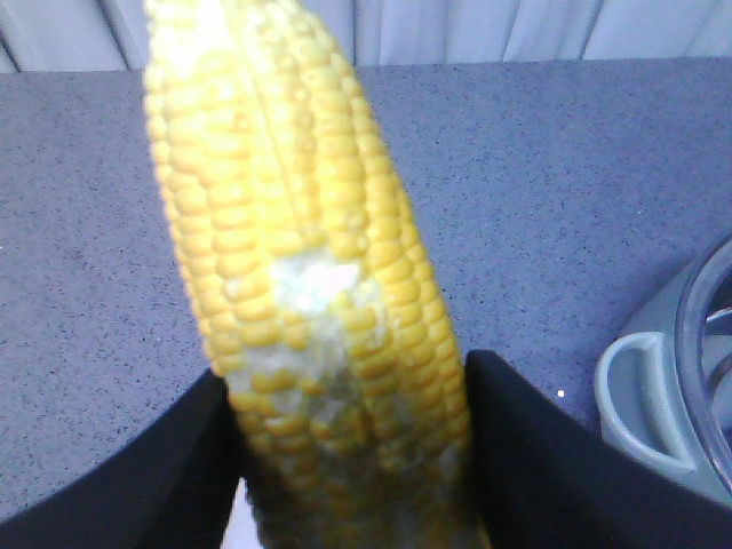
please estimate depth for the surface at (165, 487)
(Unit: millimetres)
Roughly 71 millimetres
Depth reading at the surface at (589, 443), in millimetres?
Roughly 81 millimetres
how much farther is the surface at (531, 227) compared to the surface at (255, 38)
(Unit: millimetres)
Roughly 394 millimetres
